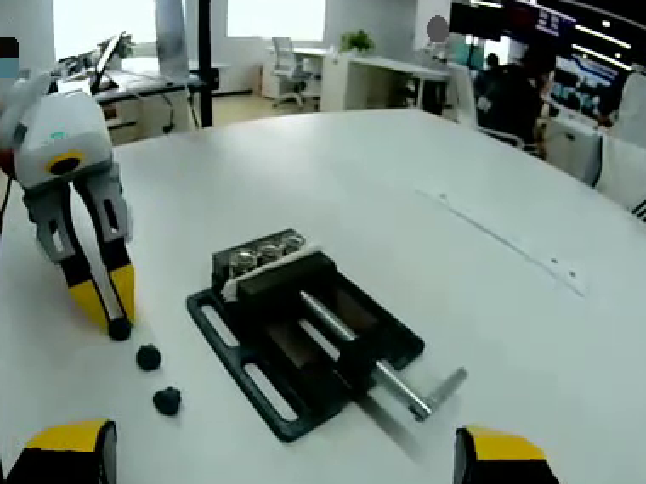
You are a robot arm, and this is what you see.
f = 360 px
Q: How far are the spot at (152, 238) and the vise @ (301, 320) from each other?
A: 21.0 cm.
Q: Depth of the spot at (223, 55) from the viewer?
A: 393.1 cm.
Q: depth of the vise @ (301, 320)
A: 25.6 cm.
Q: Could you figure out which of the spot at (208, 253) and the spot at (126, 230) is farther away?
A: The spot at (208, 253).
Q: Tell me if the spot at (402, 19) is beyond 890 cm from the camera.
A: No.
Q: Given the spot at (385, 223) and the spot at (89, 167), return the one farther from the camera.
A: The spot at (385, 223).
Q: What's the depth to the spot at (152, 238)?
A: 36.3 cm.
